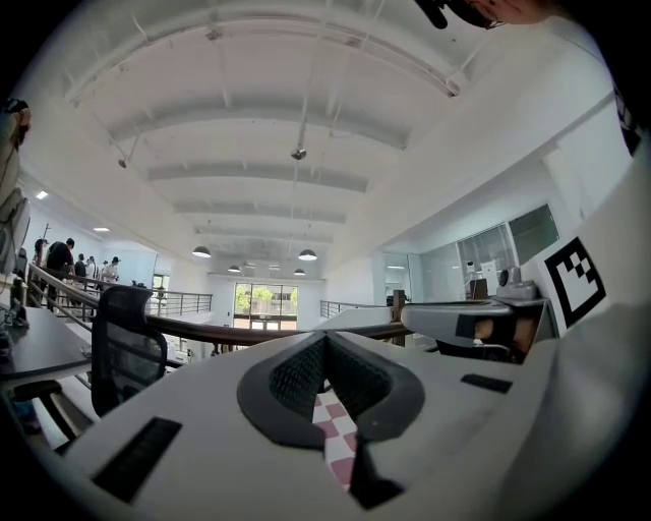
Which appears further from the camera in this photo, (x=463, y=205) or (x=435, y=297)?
(x=435, y=297)

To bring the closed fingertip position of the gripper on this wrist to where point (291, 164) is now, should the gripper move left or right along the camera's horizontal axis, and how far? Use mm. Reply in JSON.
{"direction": "left", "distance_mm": 684}

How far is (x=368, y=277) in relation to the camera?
3.748 metres

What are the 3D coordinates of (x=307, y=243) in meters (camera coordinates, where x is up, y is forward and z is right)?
(0.579, 6.195, -0.641)

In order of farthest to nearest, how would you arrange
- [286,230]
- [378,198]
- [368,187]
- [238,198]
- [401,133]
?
[286,230], [238,198], [368,187], [378,198], [401,133]

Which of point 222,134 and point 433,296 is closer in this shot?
point 222,134

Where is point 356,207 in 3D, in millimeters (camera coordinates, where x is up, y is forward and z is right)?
(1442, 4171, 937)

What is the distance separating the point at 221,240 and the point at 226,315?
10.818 feet

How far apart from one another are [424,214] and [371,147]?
60.23 inches

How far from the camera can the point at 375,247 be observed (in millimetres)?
3181

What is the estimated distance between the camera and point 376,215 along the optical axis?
314.4cm

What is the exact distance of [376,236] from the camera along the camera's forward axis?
10.322 feet

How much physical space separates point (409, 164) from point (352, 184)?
1510 millimetres

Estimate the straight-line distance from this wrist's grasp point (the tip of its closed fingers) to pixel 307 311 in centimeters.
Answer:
658.0

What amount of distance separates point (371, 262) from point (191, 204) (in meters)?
5.631

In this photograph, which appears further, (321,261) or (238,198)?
(321,261)

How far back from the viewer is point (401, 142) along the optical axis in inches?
81.73

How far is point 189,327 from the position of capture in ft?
1.823

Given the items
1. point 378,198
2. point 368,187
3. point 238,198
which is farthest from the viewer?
point 238,198

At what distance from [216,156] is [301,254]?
310.8 cm

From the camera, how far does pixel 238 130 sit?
6.520 feet

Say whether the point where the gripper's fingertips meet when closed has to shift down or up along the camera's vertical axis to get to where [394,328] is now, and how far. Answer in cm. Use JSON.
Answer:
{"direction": "down", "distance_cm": 35.3}

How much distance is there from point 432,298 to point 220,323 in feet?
26.740

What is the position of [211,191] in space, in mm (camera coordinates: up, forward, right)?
(1816, 3470, -3080)

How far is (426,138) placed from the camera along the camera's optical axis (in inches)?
66.65

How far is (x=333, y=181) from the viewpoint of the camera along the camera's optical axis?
3325 mm

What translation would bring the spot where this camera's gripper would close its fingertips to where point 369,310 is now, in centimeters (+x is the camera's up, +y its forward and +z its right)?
(-81.4, 226.3, 74.8)
